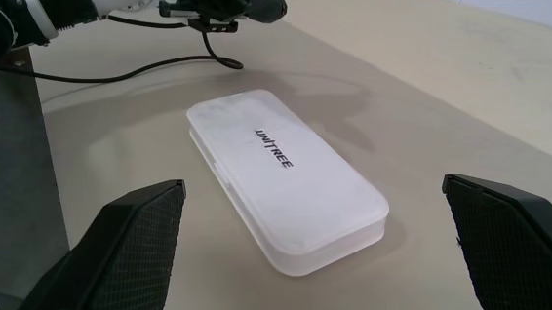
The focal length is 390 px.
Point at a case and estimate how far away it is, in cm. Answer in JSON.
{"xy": [286, 176], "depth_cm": 29.1}
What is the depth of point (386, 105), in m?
0.419
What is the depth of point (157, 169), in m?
0.334
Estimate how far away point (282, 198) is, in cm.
27.1
